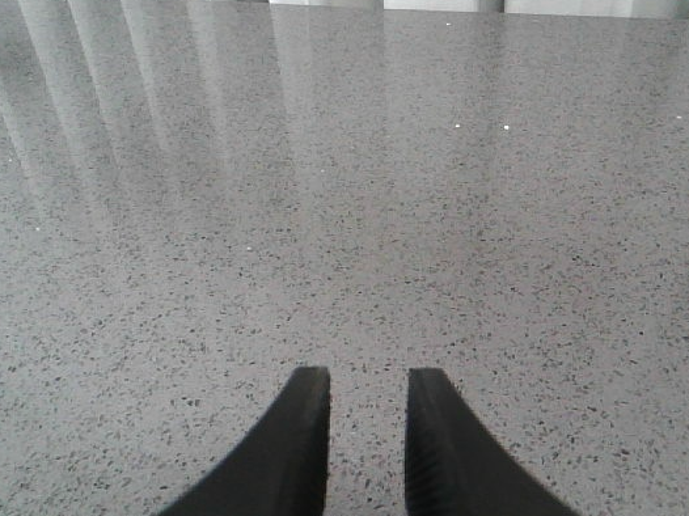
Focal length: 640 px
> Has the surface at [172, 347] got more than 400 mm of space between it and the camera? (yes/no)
no
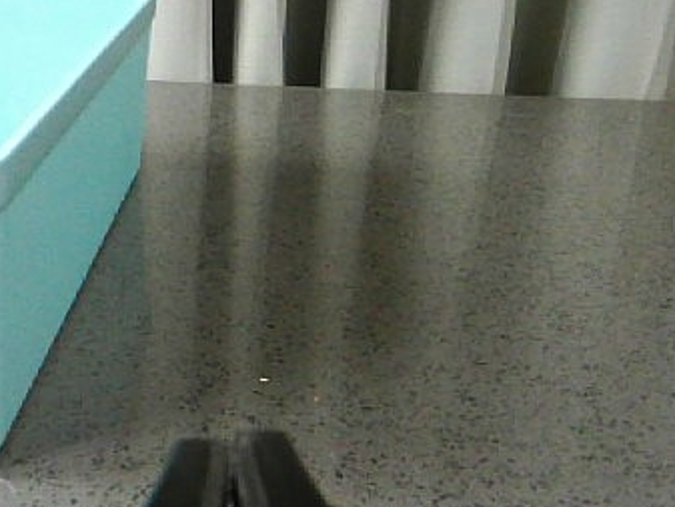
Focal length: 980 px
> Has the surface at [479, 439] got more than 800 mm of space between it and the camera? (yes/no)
no
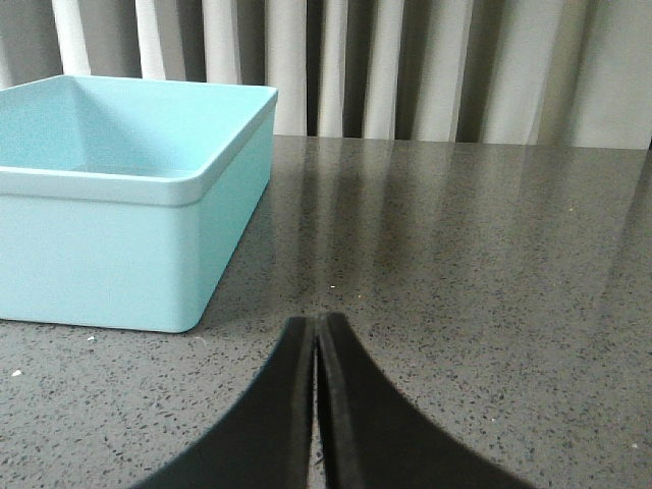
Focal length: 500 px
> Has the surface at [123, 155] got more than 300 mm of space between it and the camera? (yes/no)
yes
